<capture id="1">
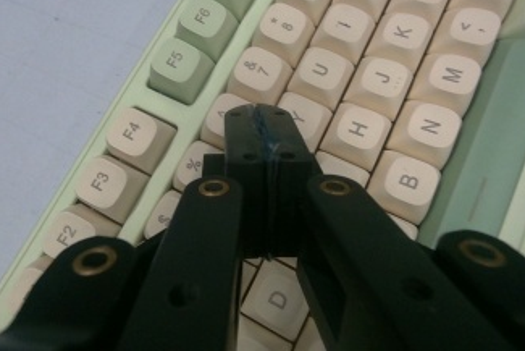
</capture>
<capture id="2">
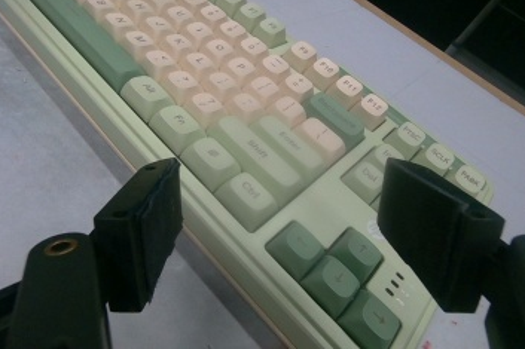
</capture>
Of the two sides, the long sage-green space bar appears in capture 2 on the left.
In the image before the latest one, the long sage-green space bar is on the right.
